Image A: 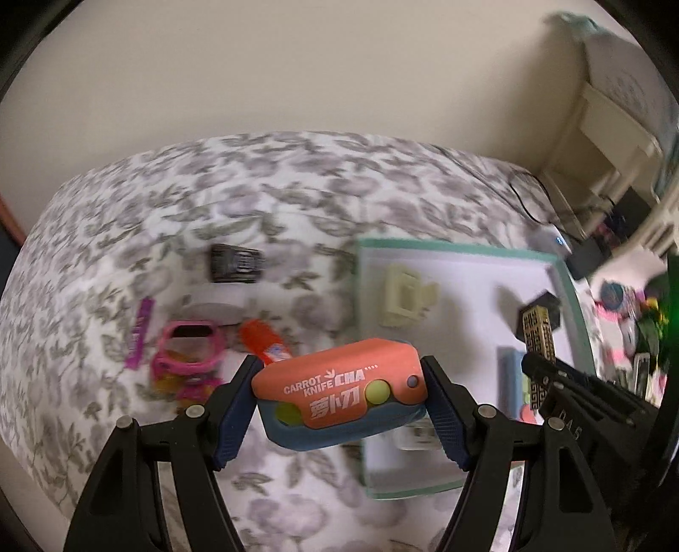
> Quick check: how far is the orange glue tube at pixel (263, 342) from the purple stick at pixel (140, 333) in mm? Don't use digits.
one hundred forty-five millimetres
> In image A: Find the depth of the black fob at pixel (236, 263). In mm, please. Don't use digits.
two hundred five millimetres
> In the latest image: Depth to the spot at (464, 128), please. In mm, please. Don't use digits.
four hundred four millimetres
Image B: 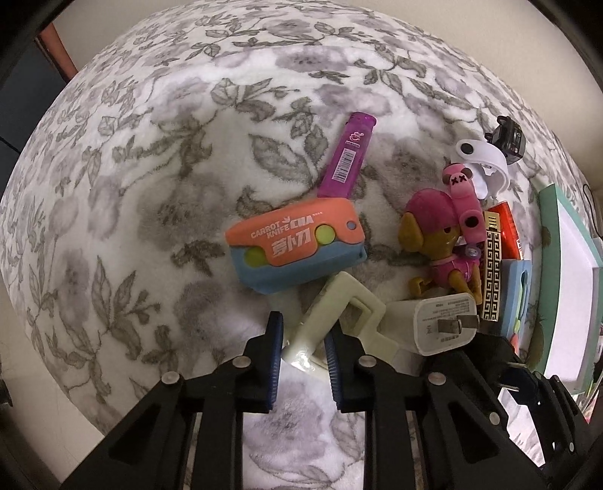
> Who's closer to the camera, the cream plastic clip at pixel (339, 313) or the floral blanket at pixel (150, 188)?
the cream plastic clip
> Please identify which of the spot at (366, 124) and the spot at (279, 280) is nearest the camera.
the spot at (279, 280)
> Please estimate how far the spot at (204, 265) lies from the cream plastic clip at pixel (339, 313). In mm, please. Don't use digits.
eighty-five millimetres
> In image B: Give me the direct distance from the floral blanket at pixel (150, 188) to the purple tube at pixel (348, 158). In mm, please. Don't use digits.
one hundred forty-four millimetres
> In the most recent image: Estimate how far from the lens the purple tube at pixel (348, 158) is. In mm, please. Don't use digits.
one hundred thirty-seven millimetres
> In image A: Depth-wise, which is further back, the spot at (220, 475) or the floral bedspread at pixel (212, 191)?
the floral bedspread at pixel (212, 191)
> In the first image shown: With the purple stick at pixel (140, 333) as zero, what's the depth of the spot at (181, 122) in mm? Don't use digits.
one hundred sixty-three millimetres
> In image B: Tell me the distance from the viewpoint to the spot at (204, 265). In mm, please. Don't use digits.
one hundred thirty-four millimetres
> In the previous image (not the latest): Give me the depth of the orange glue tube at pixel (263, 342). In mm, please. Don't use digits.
two hundred eleven millimetres
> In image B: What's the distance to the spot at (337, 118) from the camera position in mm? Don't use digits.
one hundred fifty-seven millimetres
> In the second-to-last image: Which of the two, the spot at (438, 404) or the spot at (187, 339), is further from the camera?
the spot at (187, 339)
